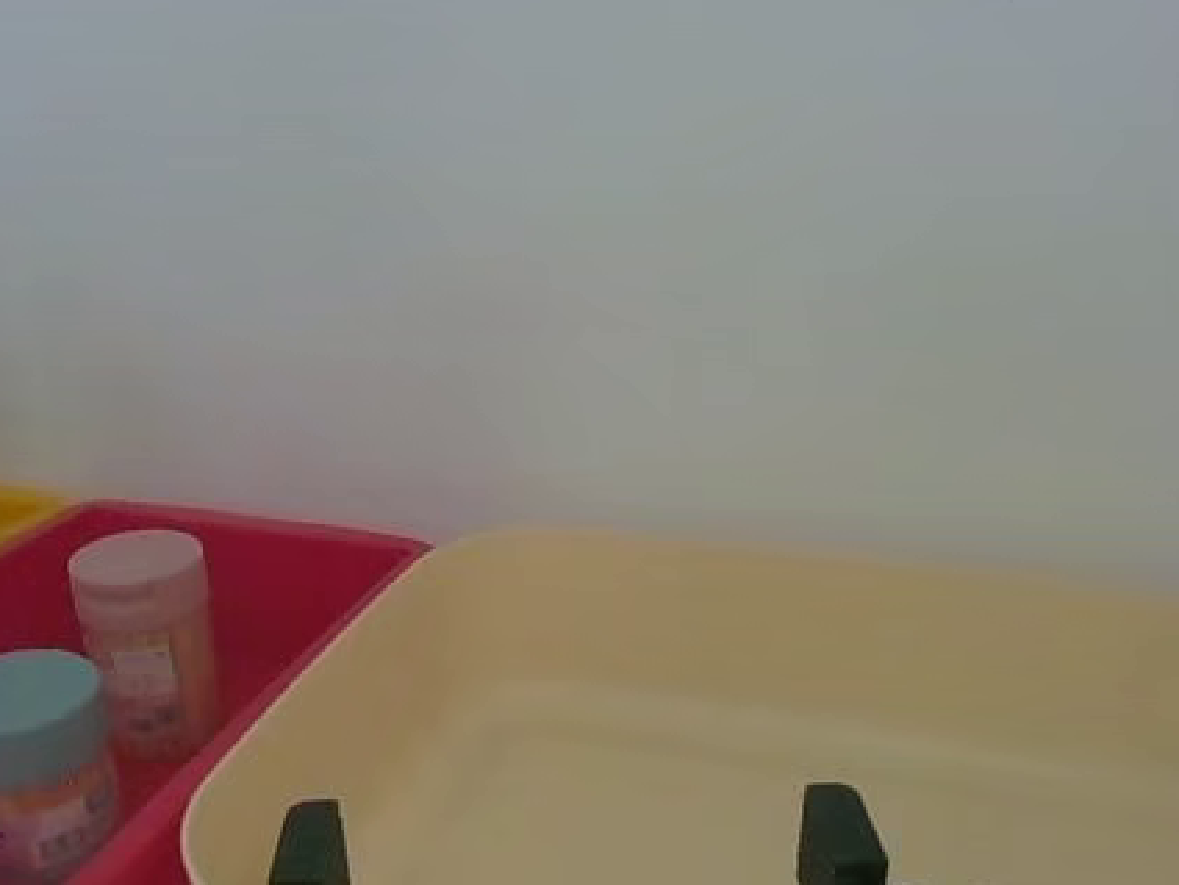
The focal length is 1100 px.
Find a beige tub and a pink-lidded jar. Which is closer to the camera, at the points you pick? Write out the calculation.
Beige tub: at (570, 731), depth: about 45.1 cm
Pink-lidded jar: at (140, 583), depth: about 39.5 cm
Compare the depths: 39.5 < 45.1
Answer: pink-lidded jar
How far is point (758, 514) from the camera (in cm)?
44.8
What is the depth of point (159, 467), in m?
0.520
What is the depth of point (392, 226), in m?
0.439
